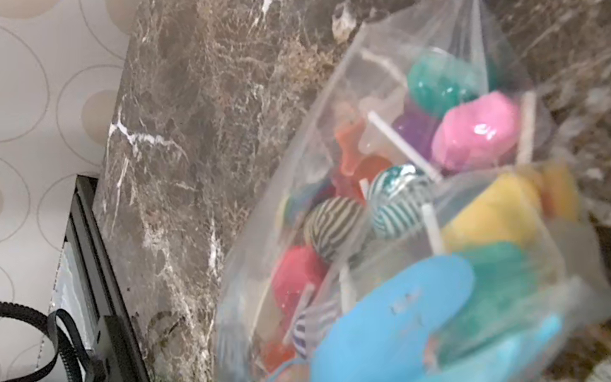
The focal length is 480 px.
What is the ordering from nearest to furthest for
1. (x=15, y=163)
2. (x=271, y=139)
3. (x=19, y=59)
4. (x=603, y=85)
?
(x=603, y=85)
(x=271, y=139)
(x=19, y=59)
(x=15, y=163)

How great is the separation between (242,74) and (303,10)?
5.3 centimetres

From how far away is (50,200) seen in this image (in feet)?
1.75

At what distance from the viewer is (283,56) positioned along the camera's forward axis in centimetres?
23.0

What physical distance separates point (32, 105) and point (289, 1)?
1.192ft

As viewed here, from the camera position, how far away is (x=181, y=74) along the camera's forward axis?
33.0 centimetres

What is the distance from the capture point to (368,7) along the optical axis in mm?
185

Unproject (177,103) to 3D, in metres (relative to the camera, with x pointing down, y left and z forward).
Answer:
(-0.051, 0.083, 0.329)

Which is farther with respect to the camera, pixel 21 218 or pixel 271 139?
pixel 21 218

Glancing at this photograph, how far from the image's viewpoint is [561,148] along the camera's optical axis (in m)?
0.12

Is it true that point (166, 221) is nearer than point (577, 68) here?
No

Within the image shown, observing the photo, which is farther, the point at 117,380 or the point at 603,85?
the point at 117,380

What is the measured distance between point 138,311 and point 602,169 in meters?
0.31

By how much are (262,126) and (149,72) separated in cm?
18.6

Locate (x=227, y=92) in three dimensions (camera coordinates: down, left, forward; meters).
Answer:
(-0.048, 0.041, 0.273)

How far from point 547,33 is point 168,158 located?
258mm

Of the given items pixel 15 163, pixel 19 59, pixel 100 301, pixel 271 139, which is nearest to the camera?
pixel 271 139

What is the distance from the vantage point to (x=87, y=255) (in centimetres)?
46.6

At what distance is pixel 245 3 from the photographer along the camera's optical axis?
27.0 cm

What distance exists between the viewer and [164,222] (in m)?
0.32

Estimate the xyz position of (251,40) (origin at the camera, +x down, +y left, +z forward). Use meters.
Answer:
(-0.069, 0.026, 0.258)

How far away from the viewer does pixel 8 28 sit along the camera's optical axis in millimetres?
462

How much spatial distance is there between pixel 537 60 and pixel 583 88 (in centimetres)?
1.5
